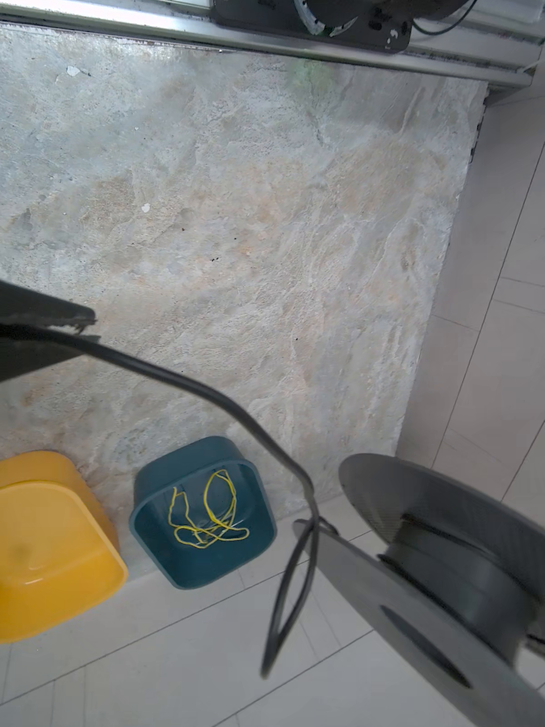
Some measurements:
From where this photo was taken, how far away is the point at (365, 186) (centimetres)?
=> 36.9
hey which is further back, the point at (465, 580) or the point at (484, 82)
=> point at (484, 82)
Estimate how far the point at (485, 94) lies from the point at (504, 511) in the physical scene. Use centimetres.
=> 51.4
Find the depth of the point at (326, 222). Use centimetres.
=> 37.2
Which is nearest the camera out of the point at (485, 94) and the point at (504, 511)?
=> point at (504, 511)
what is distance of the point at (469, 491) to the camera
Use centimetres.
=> 19.9
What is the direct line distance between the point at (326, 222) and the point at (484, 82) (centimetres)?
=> 25.9
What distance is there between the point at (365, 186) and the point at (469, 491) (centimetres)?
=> 34.3
